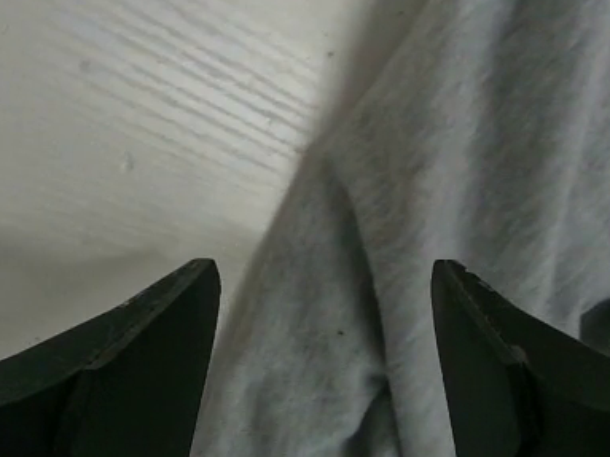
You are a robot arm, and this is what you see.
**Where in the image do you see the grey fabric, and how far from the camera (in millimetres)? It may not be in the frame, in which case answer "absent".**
column 563, row 132, 189 mm

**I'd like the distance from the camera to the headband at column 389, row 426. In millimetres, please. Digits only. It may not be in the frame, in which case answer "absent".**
absent

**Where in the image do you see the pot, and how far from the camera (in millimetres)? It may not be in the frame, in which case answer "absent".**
absent

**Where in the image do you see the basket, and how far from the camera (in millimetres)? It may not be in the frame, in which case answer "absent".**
absent

